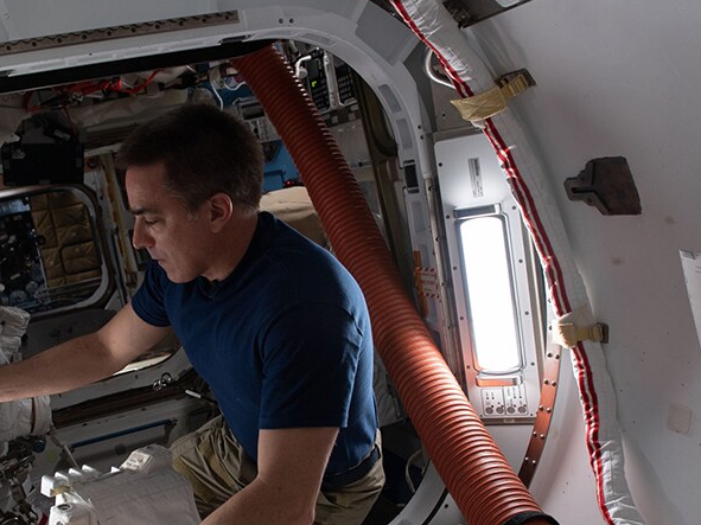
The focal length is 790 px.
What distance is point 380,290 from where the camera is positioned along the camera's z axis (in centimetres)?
380

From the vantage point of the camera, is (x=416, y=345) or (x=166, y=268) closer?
(x=166, y=268)

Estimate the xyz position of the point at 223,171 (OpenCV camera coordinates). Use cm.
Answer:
(-43, -30, 261)

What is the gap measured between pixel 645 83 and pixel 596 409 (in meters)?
1.16

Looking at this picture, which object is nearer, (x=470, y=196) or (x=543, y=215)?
(x=543, y=215)

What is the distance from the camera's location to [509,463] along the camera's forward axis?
3555 millimetres

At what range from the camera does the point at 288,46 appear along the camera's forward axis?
16.7ft

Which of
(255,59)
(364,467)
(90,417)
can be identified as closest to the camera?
(364,467)

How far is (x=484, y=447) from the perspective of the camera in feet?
10.8

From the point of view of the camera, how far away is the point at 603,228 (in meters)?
2.77

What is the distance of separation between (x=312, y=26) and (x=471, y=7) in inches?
33.6

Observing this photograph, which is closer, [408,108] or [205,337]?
[205,337]

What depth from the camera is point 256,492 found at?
2.29m

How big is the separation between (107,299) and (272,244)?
4.11 m

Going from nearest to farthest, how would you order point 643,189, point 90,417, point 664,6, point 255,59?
point 664,6
point 643,189
point 255,59
point 90,417

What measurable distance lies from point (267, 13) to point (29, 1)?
0.92 meters

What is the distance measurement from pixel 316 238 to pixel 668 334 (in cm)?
251

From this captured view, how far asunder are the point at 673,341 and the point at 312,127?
6.55ft

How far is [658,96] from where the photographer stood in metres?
2.30

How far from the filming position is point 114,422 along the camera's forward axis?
16.7ft

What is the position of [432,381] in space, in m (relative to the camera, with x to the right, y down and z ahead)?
(0.34, 0.52, 3.50)

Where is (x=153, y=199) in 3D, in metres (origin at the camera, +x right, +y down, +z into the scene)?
(-0.66, -0.21, 2.59)

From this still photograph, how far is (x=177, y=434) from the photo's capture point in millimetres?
5293
